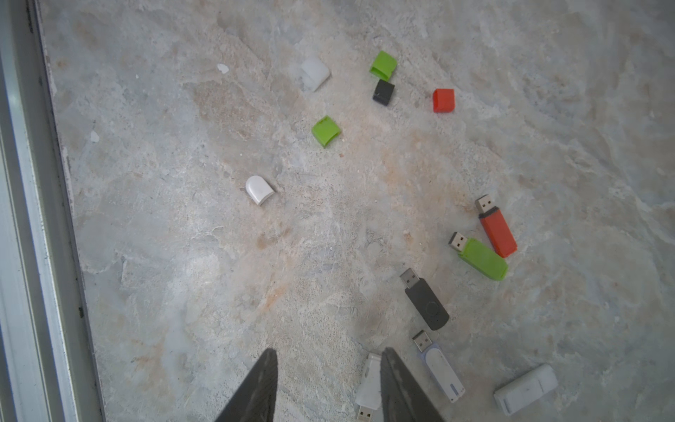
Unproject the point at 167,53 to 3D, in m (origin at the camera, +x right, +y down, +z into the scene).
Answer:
(-0.134, -0.133, 0.198)

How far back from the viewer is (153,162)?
19.1cm

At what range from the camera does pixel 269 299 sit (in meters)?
0.195

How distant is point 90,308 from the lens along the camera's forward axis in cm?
18.0

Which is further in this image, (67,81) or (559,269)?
(559,269)

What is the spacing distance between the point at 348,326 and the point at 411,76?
21.9cm

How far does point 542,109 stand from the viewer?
232mm

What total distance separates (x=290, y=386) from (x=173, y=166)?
19.2 cm

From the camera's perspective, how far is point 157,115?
19.4 centimetres

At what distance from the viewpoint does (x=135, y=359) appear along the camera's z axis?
0.595ft

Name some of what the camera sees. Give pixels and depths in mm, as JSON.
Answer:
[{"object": "translucent cap", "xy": [314, 72], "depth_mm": 208}, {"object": "red cap", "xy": [444, 99], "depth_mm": 214}, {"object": "green cap", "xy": [326, 131], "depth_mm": 201}, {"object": "white rectangular drive", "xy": [525, 389], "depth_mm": 209}, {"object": "marble tabletop", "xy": [182, 256], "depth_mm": 189}, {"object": "black swivel drive", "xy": [425, 301], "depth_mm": 203}]

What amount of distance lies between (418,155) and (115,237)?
10.23 inches

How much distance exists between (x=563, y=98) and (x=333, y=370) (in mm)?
326

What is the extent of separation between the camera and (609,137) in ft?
0.779

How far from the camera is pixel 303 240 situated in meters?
0.201

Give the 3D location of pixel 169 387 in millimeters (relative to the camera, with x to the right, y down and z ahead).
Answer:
(-122, 118, 183)
